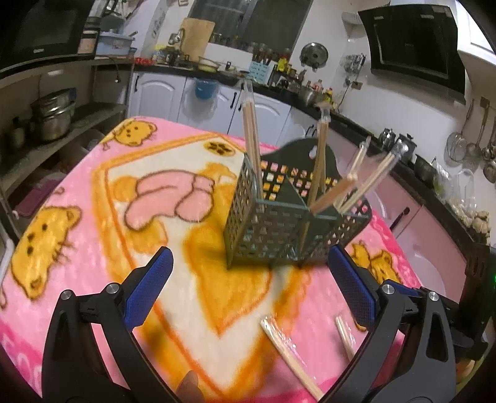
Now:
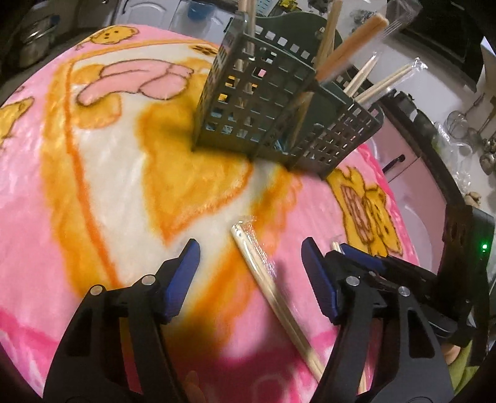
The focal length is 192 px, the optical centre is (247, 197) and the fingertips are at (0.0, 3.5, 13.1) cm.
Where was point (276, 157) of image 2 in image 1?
[289, 262]
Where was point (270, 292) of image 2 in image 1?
[288, 358]
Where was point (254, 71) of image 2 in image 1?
[265, 219]
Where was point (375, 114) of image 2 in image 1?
[364, 211]
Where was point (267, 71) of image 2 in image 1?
[274, 218]
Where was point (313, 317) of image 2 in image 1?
[320, 371]
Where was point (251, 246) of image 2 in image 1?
[274, 332]
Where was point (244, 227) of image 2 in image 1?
[269, 320]
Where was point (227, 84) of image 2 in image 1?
[248, 230]
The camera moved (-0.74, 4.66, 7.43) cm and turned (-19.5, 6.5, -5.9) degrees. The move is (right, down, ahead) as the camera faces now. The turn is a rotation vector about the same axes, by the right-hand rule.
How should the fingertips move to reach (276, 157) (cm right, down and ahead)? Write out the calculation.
Match in image 1: (289, 262)
Lens distortion: too large to triangulate
Depth by eye ≈ 19.7 cm
Right of the camera = (x − centre x) × depth ÷ focal length = (276 − 247) × 19.7 ÷ 192 = 3.0 cm
Down from the camera = (y − centre y) × depth ÷ focal length = (157 − 197) × 19.7 ÷ 192 = -4.1 cm
Offset = (right, down, depth) − fingertips = (3.0, -4.1, 19.7) − (0.0, 3.5, 13.1) = (3.0, -7.6, 6.6) cm
Would closing now pinch that exact spot? no
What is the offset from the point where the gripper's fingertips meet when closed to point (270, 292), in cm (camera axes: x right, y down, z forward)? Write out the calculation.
Match in image 1: (288, 358)
Lens distortion: too large to triangulate
Depth by eye ≈ 11.8 cm
Right of the camera ≈ 1.5 cm
Down from the camera ≈ 6.4 cm
Offset = (right, down, depth) − fingertips = (1.5, 6.4, 11.8) − (0.0, 3.5, 13.1) = (1.5, 2.9, -1.3) cm
Would closing now pinch that exact spot? no
